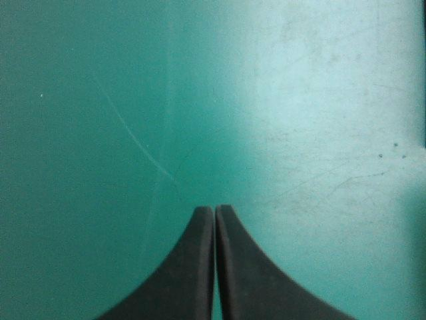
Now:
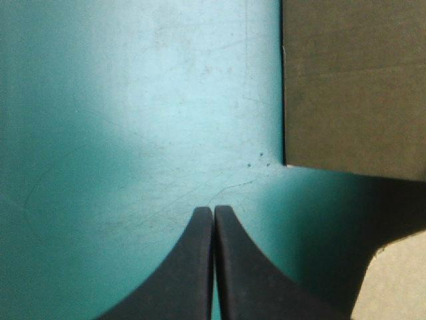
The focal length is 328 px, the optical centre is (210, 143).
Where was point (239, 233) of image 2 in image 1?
on the gripper
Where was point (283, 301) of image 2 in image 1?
on the gripper
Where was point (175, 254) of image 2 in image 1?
on the gripper
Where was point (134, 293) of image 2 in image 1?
on the gripper
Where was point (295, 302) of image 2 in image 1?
on the gripper
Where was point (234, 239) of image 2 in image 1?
on the gripper
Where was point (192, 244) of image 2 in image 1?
on the gripper
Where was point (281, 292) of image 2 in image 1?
on the gripper
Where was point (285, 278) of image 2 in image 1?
on the gripper
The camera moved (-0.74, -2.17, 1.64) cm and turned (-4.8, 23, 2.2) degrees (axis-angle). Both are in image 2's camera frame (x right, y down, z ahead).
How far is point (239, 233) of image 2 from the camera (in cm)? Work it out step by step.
Match in image 1: it moves with the camera, so can't triangulate
Estimated depth ≈ 9.5 cm
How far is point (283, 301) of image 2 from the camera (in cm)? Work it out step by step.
Match in image 1: it moves with the camera, so can't triangulate
Estimated depth ≈ 6.3 cm
